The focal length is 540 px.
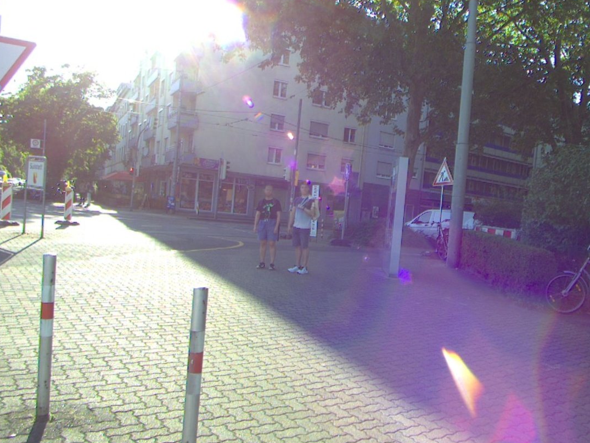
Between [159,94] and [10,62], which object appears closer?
[10,62]

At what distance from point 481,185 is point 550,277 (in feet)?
187

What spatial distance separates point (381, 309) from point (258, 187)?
39313 millimetres

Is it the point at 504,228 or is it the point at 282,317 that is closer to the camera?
the point at 282,317

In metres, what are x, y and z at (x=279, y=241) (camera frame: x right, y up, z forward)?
(-0.29, -0.38, 10.84)

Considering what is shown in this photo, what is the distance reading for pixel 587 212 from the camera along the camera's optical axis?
28.7 ft

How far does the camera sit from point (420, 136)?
23470 mm

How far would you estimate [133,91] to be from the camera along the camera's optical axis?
71.9 m

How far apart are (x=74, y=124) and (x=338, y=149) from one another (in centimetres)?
2148

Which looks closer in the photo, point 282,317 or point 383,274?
point 282,317

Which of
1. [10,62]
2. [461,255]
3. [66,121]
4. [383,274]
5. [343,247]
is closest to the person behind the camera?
[10,62]

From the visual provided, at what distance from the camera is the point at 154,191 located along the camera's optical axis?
5326 cm

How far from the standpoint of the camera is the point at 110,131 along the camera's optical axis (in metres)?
42.4

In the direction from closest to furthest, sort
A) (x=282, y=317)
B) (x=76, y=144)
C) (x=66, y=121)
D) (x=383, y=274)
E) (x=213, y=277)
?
(x=282, y=317), (x=213, y=277), (x=383, y=274), (x=76, y=144), (x=66, y=121)

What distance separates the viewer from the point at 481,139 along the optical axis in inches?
881

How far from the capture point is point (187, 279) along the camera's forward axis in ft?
29.5

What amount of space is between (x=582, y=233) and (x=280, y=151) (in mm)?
41847

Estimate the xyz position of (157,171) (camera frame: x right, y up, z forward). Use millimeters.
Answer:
(-12097, 4205, 49682)

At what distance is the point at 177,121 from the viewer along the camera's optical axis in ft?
142

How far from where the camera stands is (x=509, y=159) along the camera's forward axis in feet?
205

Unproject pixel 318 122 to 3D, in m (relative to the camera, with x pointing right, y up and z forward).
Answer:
(2.13, 8.38, 48.27)

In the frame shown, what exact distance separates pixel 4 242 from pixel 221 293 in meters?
6.37

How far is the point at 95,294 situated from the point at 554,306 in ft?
22.6
